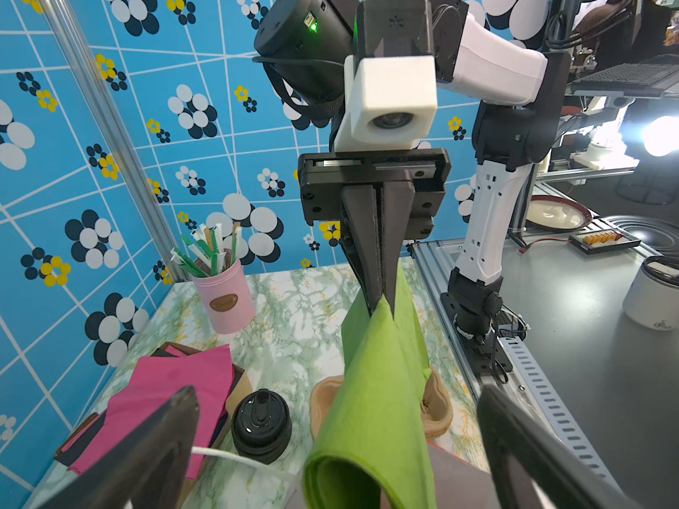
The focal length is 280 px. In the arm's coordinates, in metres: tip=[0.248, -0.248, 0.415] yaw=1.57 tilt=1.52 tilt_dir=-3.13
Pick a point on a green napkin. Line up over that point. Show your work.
Green napkin: at (395, 370)
Where the gripper would land: (332, 400)
Gap right in the image ≈ 0.023 m
Gap up in the image ≈ 0.014 m
Image right, in the arm's axes = (cos(yaw), sin(yaw)) = (cos(1.57), sin(1.57)) = (0.001, 1.000)
Image up, in the arm's axes = (-sin(yaw), cos(yaw)) = (-1.000, 0.001)
Move = gap right × image right + gap up × image up = 0.023 × (0.001, 1.000) + 0.014 × (-1.000, 0.001) = (-0.014, 0.023) m
Target = tip + move = (0.248, -0.248) + (-0.014, 0.023) = (0.234, -0.225) m
Length of the move = √((-0.014)² + 0.023²) = 0.027 m
Lined up before moving (within 0.02 m)? 0.027 ≥ 0.02, so no
